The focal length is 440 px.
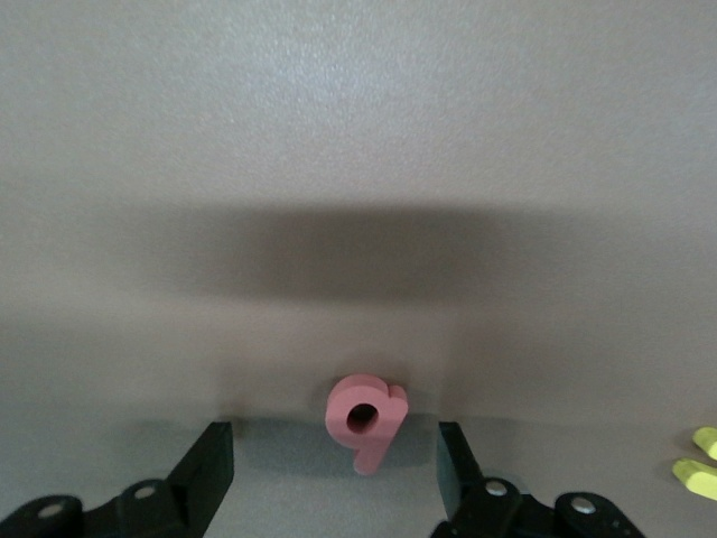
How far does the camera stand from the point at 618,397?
0.15m

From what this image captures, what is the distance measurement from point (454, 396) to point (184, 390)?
0.09 metres

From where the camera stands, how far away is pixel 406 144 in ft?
0.42

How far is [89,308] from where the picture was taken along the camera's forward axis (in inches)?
5.51

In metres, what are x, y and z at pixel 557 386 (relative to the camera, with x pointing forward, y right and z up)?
(0.149, 0.067, -0.039)

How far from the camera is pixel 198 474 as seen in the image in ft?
0.40

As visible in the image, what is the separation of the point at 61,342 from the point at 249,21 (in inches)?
4.63

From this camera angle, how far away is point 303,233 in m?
0.13

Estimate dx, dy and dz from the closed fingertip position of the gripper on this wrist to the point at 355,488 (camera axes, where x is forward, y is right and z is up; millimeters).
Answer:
(-5, 8, -17)

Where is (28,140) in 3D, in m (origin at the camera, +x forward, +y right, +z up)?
(0.126, -0.098, 0.039)

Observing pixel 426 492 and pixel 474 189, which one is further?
pixel 426 492

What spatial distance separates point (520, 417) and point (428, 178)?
90mm

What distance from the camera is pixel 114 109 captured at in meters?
0.12

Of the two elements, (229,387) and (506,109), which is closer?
(506,109)

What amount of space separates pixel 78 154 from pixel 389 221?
9.4 cm

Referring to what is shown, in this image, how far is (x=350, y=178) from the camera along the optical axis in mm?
130

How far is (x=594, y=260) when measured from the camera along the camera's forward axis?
0.14 meters

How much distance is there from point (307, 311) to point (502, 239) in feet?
0.22

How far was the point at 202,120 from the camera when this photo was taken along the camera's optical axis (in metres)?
0.12

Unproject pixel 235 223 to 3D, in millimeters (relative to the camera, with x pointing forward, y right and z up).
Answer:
(133, -39, 15)

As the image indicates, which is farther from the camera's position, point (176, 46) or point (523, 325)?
point (523, 325)

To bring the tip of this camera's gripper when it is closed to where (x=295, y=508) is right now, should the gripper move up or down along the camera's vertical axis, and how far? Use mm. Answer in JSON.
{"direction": "down", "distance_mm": 26}

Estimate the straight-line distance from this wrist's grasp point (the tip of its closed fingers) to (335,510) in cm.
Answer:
2.7

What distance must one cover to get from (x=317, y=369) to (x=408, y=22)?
0.356 feet

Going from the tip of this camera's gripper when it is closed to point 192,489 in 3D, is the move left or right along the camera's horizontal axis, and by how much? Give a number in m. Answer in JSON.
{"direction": "left", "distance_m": 0.036}
